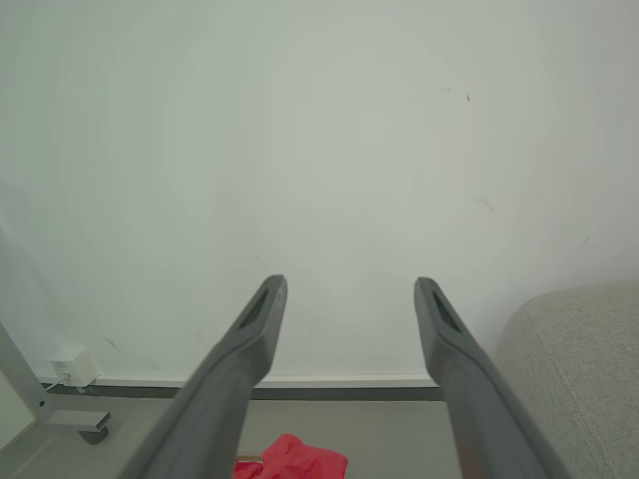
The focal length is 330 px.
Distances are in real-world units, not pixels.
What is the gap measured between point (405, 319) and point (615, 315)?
36.1 cm

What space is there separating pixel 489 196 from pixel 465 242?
0.088 meters

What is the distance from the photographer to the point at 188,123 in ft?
1.993

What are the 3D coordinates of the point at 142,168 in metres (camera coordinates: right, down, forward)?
(-0.338, -0.134, 0.663)

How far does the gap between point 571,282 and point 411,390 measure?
395 millimetres

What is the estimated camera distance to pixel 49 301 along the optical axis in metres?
0.872

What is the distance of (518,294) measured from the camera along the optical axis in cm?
55.6

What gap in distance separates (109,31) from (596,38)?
750mm

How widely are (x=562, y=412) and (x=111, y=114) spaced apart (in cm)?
81.5

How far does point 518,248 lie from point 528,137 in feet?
0.601

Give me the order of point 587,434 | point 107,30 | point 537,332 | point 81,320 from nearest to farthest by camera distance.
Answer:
point 587,434, point 537,332, point 107,30, point 81,320

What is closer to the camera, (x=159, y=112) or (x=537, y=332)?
(x=537, y=332)

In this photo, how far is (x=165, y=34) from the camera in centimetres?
56.6

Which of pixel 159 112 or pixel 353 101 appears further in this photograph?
pixel 159 112

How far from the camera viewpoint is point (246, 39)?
53.5 centimetres

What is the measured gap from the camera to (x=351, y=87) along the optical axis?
0.517 metres

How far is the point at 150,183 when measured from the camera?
0.669 meters

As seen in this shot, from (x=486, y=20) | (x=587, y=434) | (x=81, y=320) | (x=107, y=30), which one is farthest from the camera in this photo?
(x=81, y=320)

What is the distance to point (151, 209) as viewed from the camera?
0.691m

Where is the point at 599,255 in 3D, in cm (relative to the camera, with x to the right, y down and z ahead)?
(47.5, 2.5, 49.6)

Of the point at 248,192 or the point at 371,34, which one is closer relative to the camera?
the point at 371,34

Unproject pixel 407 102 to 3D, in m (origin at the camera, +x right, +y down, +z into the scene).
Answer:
(0.135, -0.211, 0.502)

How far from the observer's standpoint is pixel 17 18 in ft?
2.051
